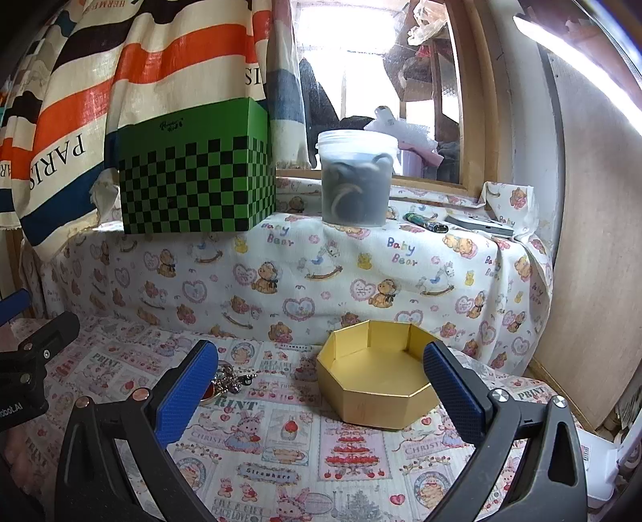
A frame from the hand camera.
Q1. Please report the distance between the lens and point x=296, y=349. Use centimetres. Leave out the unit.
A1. 28.0

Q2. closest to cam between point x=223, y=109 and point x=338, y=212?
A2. point x=223, y=109

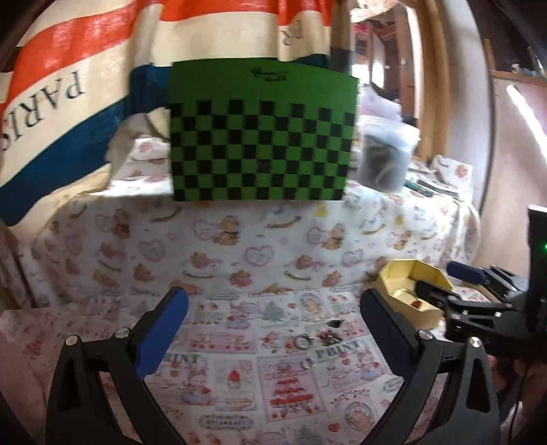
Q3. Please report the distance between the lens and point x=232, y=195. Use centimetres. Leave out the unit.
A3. 19.1

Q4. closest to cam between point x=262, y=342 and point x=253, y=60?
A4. point x=253, y=60

